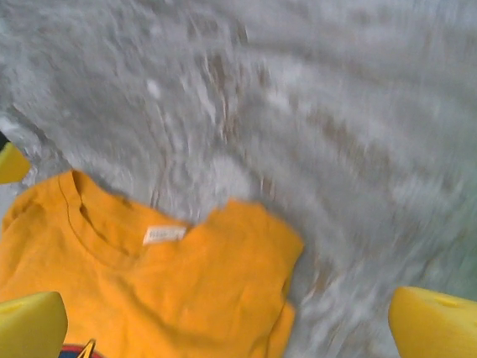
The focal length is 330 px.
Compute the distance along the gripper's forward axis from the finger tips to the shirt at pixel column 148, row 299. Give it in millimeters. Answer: About 121 millimeters.
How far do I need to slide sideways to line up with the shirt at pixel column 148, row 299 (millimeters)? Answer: 59 millimeters to the left, more or less.
